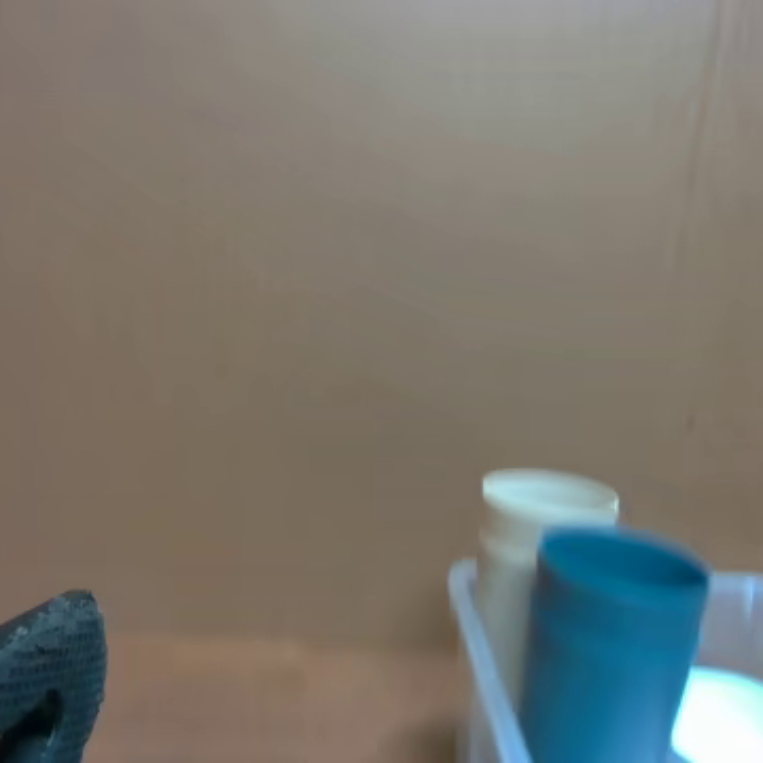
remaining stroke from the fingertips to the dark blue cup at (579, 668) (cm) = 17.0
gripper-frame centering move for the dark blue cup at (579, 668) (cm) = 6.5 right / 20.1 down
